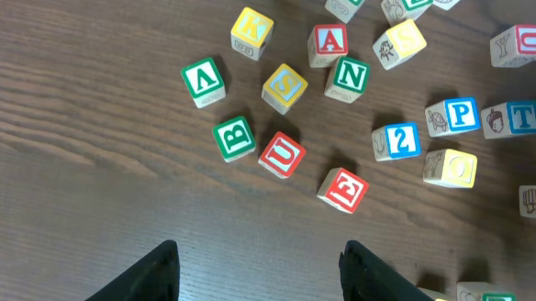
The yellow-faced cube located at (251, 31): offset from the fingertips, in the hand frame? Report lengths in inches. No need to be exact. Answer in JSON. Positive means right and up and forward. Answer: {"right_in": 0, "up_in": 2, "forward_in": 9}
Along the gripper's pointing direction, would the red-edged block located at (284, 152) lie beyond a 15 in advance? Answer in JSON. Answer: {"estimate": false}
Looking at this frame, how far are the fingertips from the yellow cube located at (452, 165)? Report lengths in inches. No need to be exact. Answer in JSON. Answer: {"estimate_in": 10}
Follow the gripper's pointing line: does it get within 1 in of the red-edged block located at (284, 152)? Answer in JSON. Answer: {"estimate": false}
